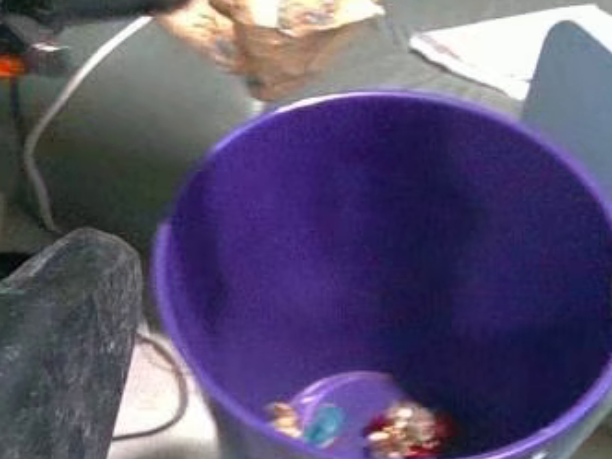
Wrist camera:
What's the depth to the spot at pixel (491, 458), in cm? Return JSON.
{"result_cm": 34.5}
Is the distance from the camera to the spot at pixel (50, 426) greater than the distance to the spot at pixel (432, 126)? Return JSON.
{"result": false}
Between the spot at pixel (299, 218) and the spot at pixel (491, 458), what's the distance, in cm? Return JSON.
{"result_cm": 27.2}
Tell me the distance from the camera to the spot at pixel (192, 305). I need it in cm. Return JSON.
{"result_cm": 49.0}
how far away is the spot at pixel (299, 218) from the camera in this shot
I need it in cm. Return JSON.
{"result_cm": 57.4}
